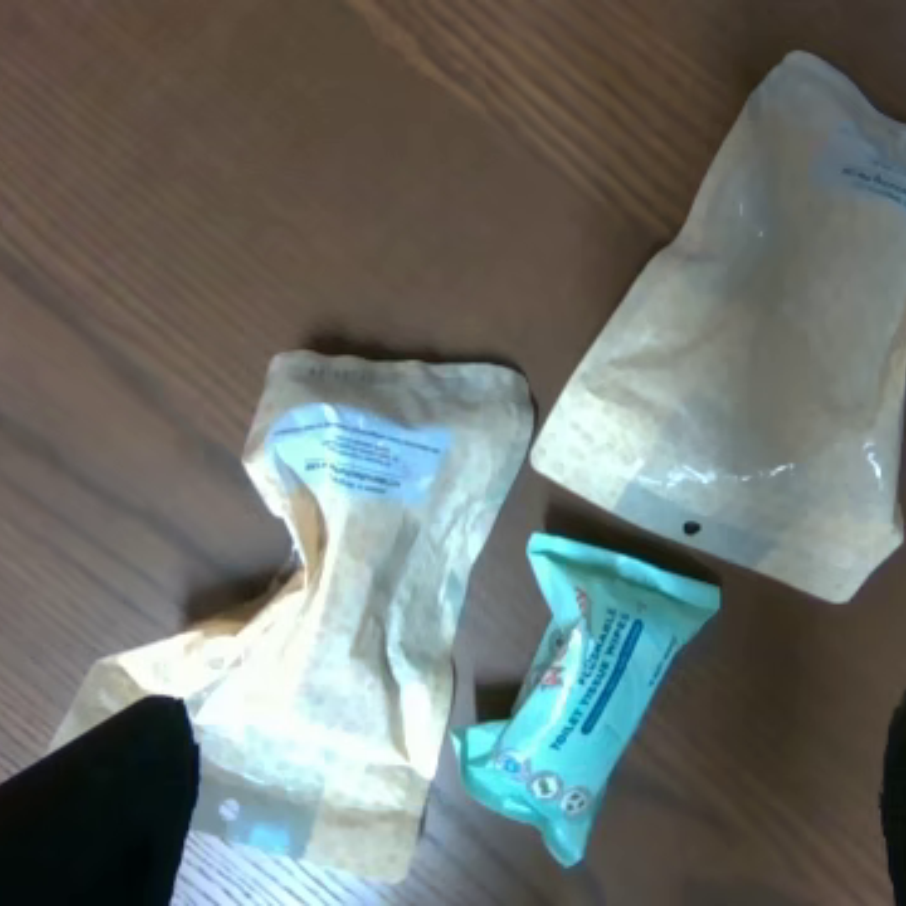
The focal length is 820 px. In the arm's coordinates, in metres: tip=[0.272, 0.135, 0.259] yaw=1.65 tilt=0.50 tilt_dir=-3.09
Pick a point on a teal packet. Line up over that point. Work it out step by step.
Teal packet: at (539, 758)
Where the gripper would land: (477, 557)
Offset right in the image ≈ 0.025 m
Offset up in the image ≈ -0.077 m
Image right, in the arm's axes = (cos(yaw), sin(yaw)) = (cos(1.65), sin(1.65)) = (-0.079, 0.997)
Image up, in the arm's axes = (-sin(yaw), cos(yaw)) = (-0.997, -0.079)
Move = offset right * image right + offset up * image up = 0.025 * (-0.079, 0.997) + (-0.077) * (-0.997, -0.079) = (0.075, 0.031) m
Target = tip + move = (0.272, 0.135) + (0.075, 0.031) = (0.347, 0.166) m
Length of the move = sqrt(0.075^2 + 0.031^2) = 0.081 m
Lined up already (within 0.02 m)? 0.081 >= 0.02, so no
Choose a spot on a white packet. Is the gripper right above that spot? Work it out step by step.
White packet: at (856, 240)
Where the gripper would land: (477, 557)
Offset right in the image ≈ 0.149 m
Offset up in the image ≈ 0.130 m
Image right, in the arm's axes = (cos(yaw), sin(yaw)) = (cos(1.65), sin(1.65)) = (-0.079, 0.997)
Image up, in the arm's axes = (-sin(yaw), cos(yaw)) = (-0.997, -0.079)
Move = offset right * image right + offset up * image up = 0.149 * (-0.079, 0.997) + 0.130 * (-0.997, -0.079) = (-0.141, 0.138) m
Target = tip + move = (0.272, 0.135) + (-0.141, 0.138) = (0.131, 0.273) m
Length of the move = sqrt((-0.141)^2 + 0.138^2) = 0.197 m
Lined up (within 0.02 m)? 0.197 >= 0.02, so no
